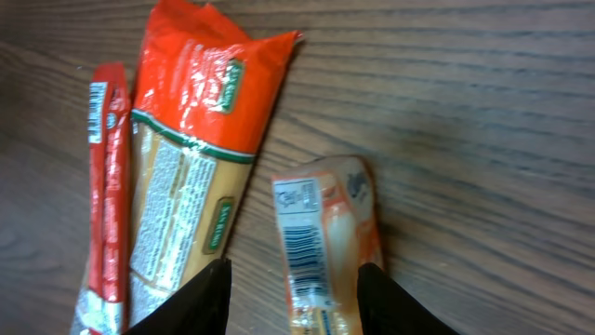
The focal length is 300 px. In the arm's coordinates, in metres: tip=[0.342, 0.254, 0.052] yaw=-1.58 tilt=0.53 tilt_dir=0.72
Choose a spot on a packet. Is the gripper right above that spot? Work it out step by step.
Packet: pixel (211, 73)
Where the gripper would land: (303, 267)
Error right in the image ≈ -0.052 m
Error up in the image ≈ 0.076 m
Image right, in the arm's axes = (cos(yaw), sin(yaw)) = (cos(-1.58), sin(-1.58)) = (-0.009, -1.000)
Image up, in the arm's axes = (-sin(yaw), cos(yaw)) = (1.000, -0.009)
Move = error right × image right + error up × image up = -0.052 × (-0.009, -1.000) + 0.076 × (1.000, -0.009) = (0.076, 0.051) m
New position = tip + move = (0.342, 0.254) + (0.076, 0.051) = (0.418, 0.305) m
Length of the move = √(0.076² + 0.051²) = 0.092 m
Lined up (within 0.02 m)? 0.092 ≥ 0.02, so no
